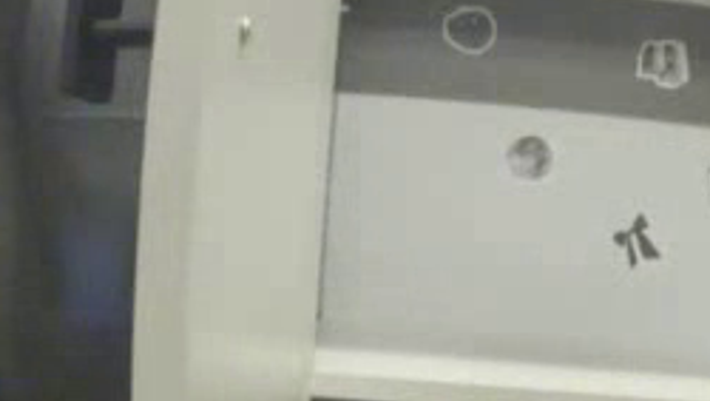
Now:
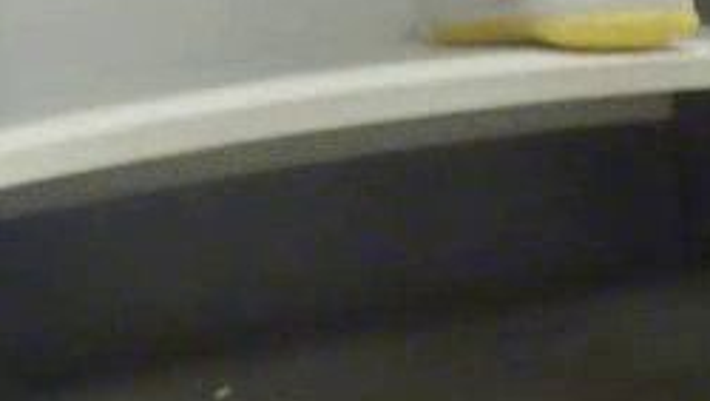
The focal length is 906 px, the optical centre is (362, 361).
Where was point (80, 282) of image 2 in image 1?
out of view
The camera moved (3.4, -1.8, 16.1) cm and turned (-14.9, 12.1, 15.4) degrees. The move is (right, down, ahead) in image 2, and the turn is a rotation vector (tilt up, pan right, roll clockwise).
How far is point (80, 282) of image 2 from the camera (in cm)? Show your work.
Match in image 1: out of view, so can't triangulate
Depth ≈ 57.3 cm
